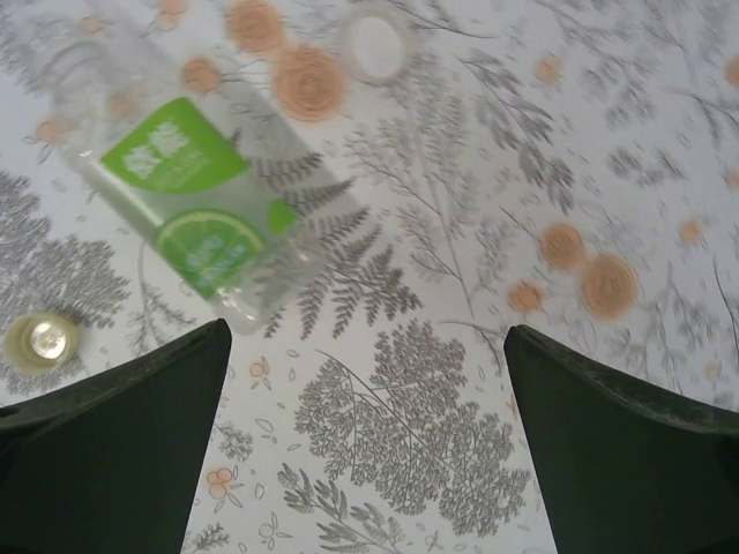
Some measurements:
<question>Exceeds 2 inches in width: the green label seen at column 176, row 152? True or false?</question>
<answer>false</answer>
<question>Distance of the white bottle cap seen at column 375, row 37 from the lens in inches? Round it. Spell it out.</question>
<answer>ten inches</answer>
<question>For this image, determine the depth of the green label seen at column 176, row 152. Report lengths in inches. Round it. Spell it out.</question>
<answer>seven inches</answer>
